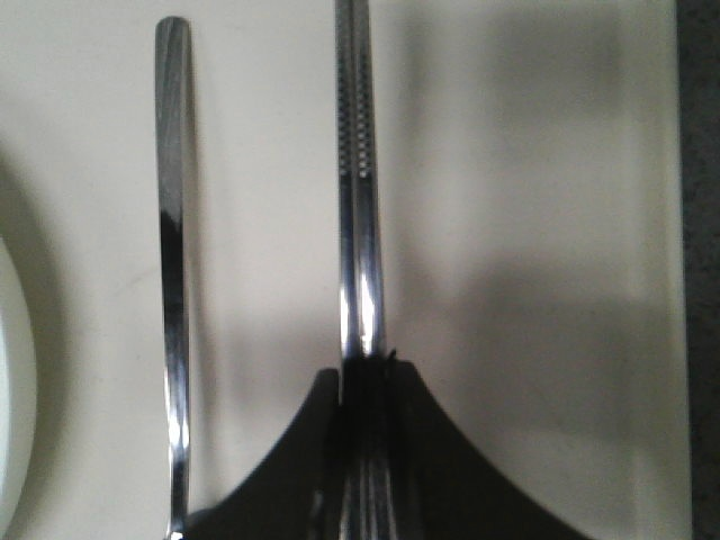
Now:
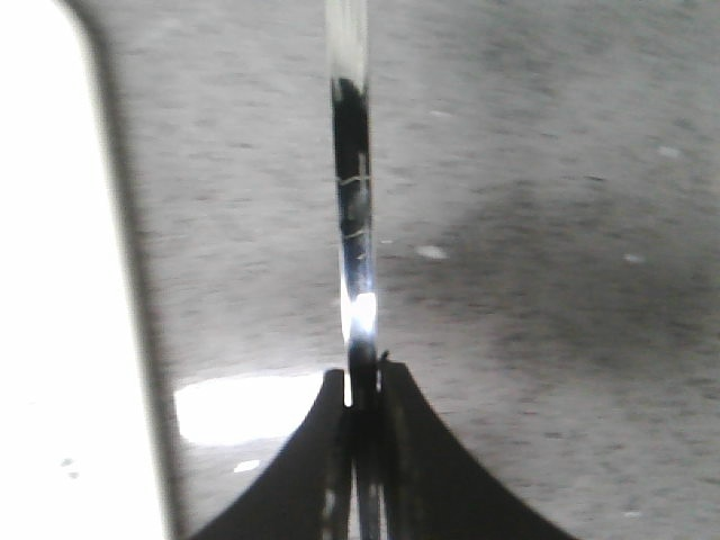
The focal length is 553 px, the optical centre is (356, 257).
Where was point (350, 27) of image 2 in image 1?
moved
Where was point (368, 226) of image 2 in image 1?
moved
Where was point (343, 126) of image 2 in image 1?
moved
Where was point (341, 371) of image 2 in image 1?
on the gripper
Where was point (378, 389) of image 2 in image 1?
on the gripper
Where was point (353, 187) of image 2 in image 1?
moved
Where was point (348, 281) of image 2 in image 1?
moved
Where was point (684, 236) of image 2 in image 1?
out of view
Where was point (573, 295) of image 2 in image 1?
out of view
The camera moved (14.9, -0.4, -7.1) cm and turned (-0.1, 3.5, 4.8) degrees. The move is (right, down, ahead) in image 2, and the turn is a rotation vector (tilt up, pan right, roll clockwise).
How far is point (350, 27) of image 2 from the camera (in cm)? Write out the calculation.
Match in image 1: it moved, so can't triangulate
Depth by eye ≈ 8.2 cm
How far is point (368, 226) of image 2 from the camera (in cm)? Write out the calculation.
Match in image 1: it moved, so can't triangulate
Depth by eye ≈ 9.3 cm
